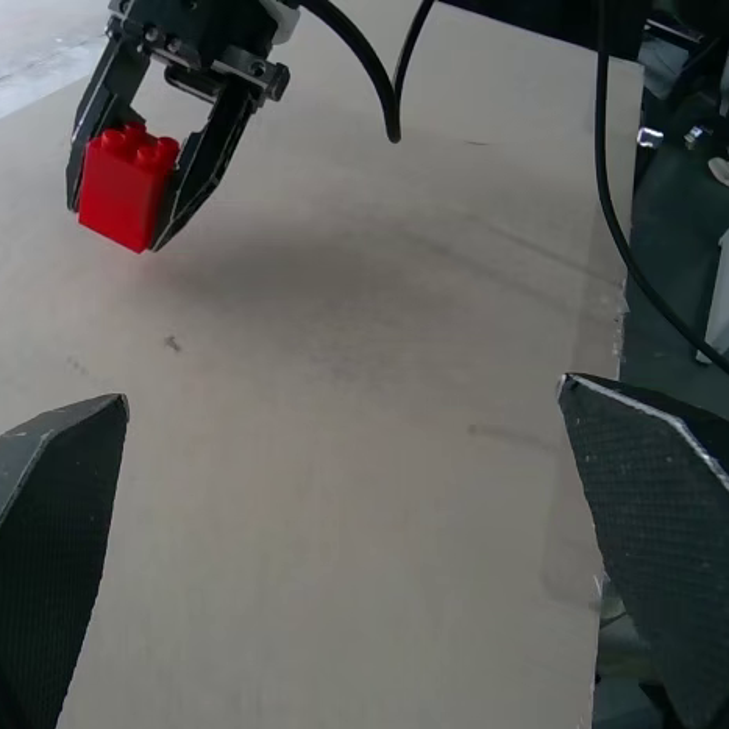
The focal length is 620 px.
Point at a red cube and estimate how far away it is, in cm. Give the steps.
Location: (130, 186)
Opposite edges: (106, 238), (140, 125)
Apparent span = √((140 - 106)² + (238 - 125)²) = 118 px
True span ≈ 5.1 cm
Distance from the camera = focal length × true span / apparent span = 620 × 5.1 / 118 = 26.8 cm
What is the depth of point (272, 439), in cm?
22.4
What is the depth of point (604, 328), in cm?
29.3
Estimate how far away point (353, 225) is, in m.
0.33
